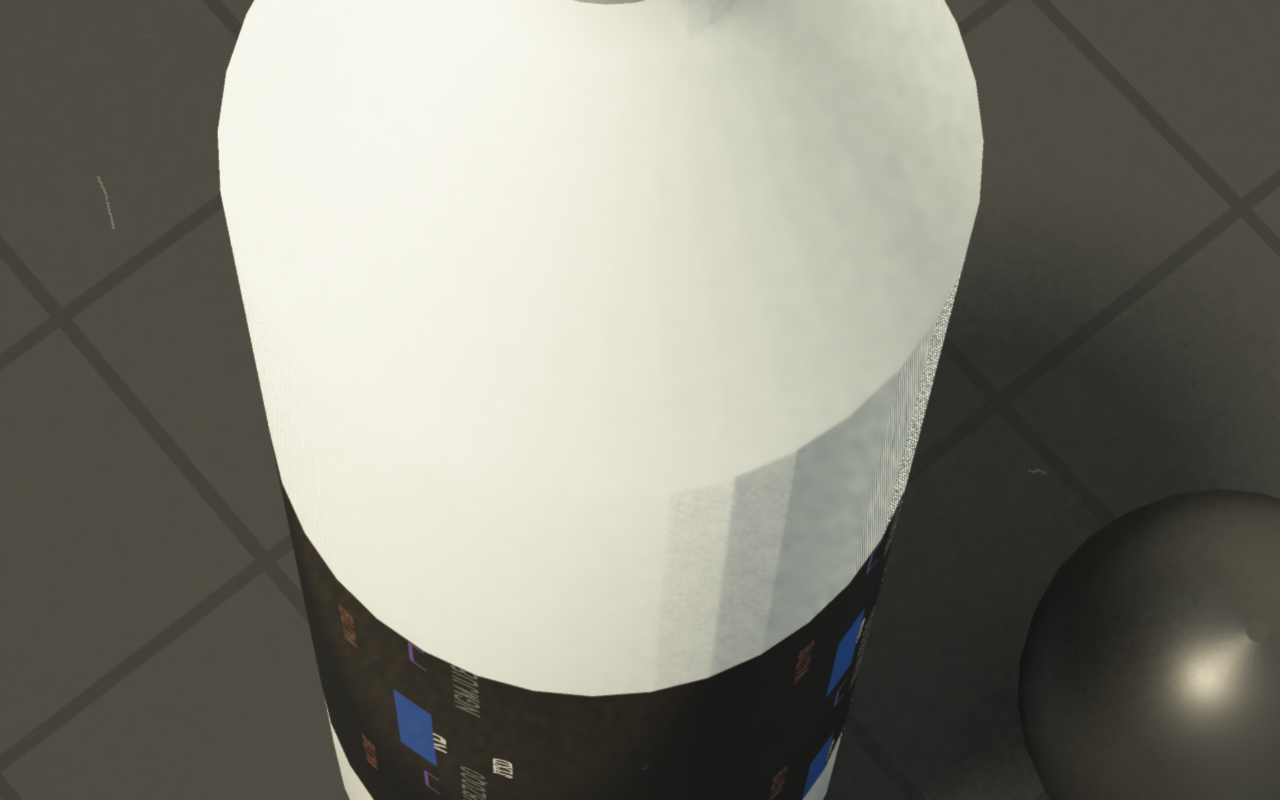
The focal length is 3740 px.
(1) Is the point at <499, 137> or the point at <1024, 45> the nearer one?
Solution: The point at <499, 137> is nearer.
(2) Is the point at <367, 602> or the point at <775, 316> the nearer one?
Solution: The point at <775, 316> is nearer.
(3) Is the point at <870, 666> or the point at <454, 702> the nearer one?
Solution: The point at <454, 702> is nearer.
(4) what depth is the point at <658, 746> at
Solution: Roughly 51.2 centimeters from the viewpoint.
